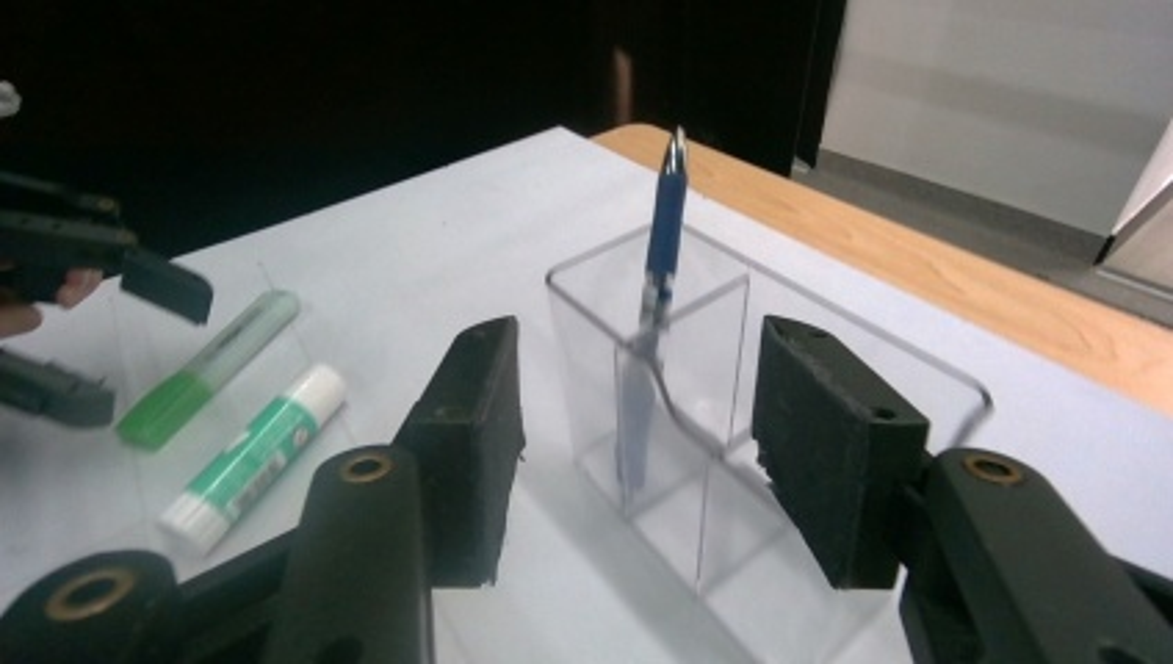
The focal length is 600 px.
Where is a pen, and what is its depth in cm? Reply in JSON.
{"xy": [637, 391], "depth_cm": 18.6}
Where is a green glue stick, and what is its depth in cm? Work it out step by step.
Pixel: (242, 471)
Edge pixels: (237, 440), (276, 475)
Size in pixels = sqrt((276 - 237)^2 + (475 - 440)^2) = 52 px
Real size: about 2.3 cm
Depth = focal length * real size / size in pixels = 600 * 2.3 / 52 = 26.5 cm
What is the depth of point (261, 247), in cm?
44.8
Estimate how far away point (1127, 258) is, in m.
1.372
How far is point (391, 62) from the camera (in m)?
1.124
